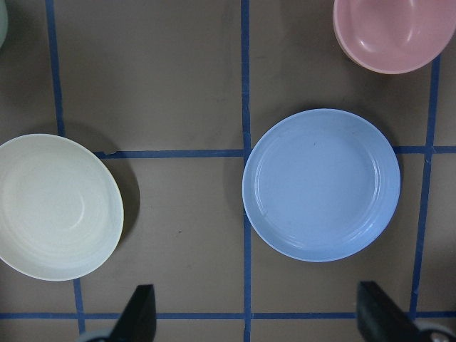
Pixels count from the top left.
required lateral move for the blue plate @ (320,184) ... Right.
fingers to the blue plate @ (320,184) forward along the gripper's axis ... 29 cm.
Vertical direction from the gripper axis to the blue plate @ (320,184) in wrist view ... Up.
